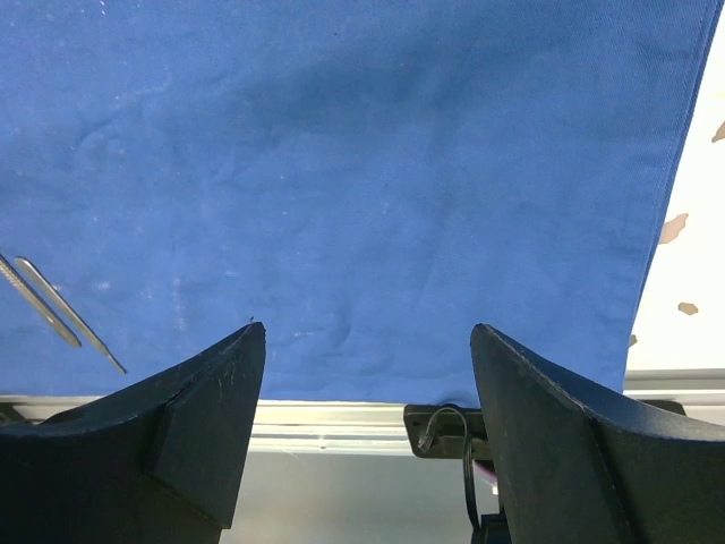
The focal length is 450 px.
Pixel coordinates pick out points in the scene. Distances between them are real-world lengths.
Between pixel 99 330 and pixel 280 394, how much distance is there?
14.8 centimetres

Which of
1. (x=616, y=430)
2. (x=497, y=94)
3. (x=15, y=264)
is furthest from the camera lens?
(x=15, y=264)

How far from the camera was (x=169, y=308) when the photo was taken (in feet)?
1.022

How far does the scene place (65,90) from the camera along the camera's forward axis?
0.675ft

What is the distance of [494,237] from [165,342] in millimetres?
254

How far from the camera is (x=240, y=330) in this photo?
0.135 m

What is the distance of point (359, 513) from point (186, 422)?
0.474m

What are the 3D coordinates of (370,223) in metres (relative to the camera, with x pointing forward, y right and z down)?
(0.242, 0.000, -0.030)

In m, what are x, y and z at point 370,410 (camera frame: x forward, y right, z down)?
(0.365, 0.000, 0.108)

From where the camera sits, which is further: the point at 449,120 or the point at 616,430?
the point at 449,120

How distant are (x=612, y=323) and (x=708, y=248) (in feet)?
0.204

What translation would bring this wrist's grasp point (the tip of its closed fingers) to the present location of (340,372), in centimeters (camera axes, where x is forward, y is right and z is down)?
(18.2, -2.2, 5.1)

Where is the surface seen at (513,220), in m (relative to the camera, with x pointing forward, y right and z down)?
(0.227, 0.072, -0.030)

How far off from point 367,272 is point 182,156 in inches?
4.60

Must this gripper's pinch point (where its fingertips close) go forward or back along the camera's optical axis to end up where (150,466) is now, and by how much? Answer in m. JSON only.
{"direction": "back", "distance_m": 0.077}

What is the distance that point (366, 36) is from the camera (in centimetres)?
17.6

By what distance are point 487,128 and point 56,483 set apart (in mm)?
193

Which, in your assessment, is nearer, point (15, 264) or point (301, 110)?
point (301, 110)

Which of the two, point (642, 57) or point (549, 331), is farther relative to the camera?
point (549, 331)

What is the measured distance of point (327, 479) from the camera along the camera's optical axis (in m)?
0.454

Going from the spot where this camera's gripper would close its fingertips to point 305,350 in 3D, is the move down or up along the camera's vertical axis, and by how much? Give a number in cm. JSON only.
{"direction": "down", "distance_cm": 3.4}

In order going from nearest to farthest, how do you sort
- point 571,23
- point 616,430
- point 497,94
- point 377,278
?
point 616,430 < point 571,23 < point 497,94 < point 377,278

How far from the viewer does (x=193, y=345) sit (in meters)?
0.336

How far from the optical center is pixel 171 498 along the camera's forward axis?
0.263ft

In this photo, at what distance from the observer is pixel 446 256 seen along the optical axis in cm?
24.9

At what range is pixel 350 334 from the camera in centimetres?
30.3

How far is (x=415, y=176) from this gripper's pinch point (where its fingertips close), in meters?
0.100
